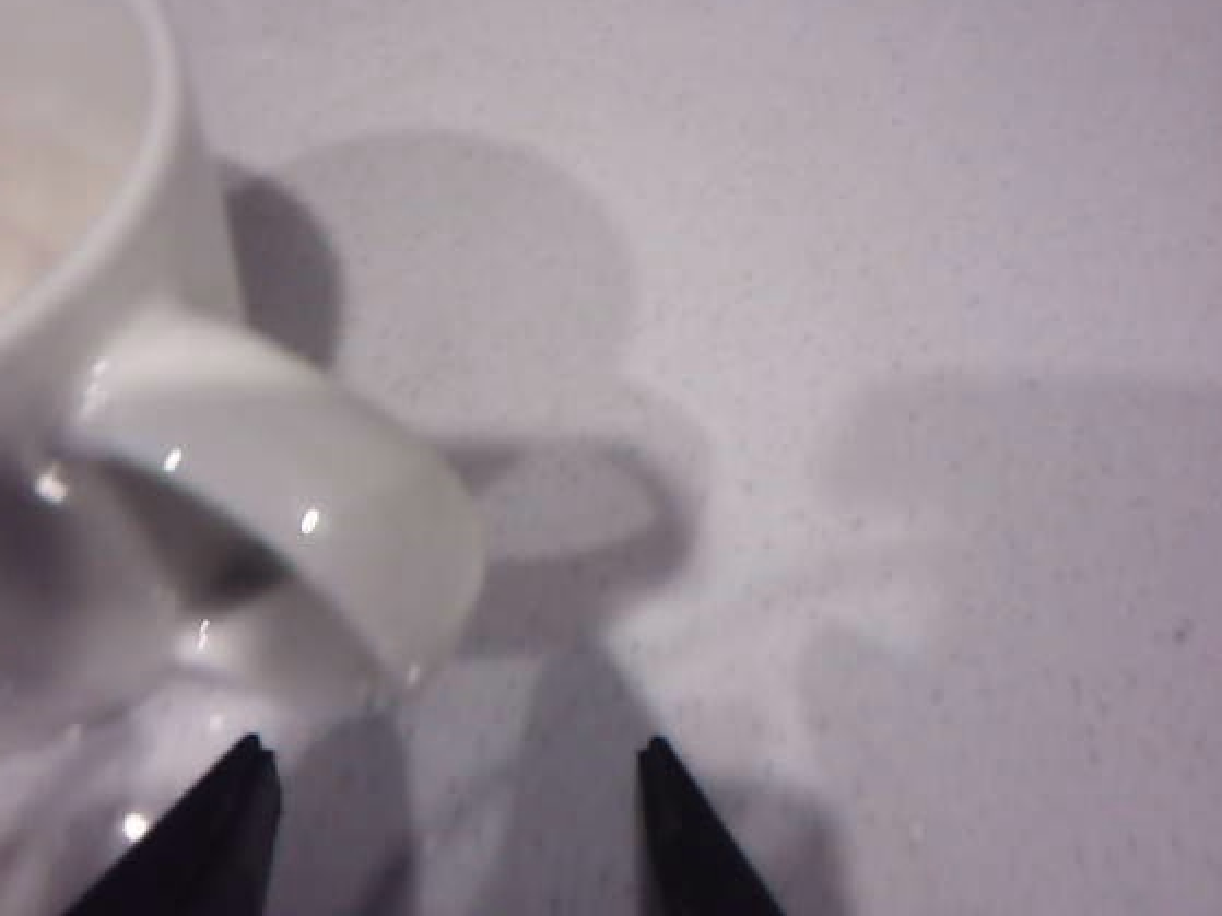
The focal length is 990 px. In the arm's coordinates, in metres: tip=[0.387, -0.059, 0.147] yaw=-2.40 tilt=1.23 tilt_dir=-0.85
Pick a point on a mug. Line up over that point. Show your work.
Mug: pixel (49, 342)
Going straight down, the gripper lands at: (457, 913)
Offset right in the image: about -0.039 m
Offset up in the image: about 0.024 m
Image right, in the arm's axes = (cos(yaw), sin(yaw)) = (cos(-2.40), sin(-2.40)) = (-0.737, -0.675)
Image up, in the arm's axes = (-sin(yaw), cos(yaw)) = (0.675, -0.737)
Move = offset right * image right + offset up * image up = -0.039 * (-0.737, -0.675) + 0.024 * (0.675, -0.737) = (0.045, 0.009) m
Target = tip + move = (0.387, -0.059) + (0.045, 0.009) = (0.432, -0.050) m
Distance to move = sqrt(0.045^2 + 0.009^2) = 0.046 m
Already lined up (within 0.02 m)? 0.046 >= 0.02, so no
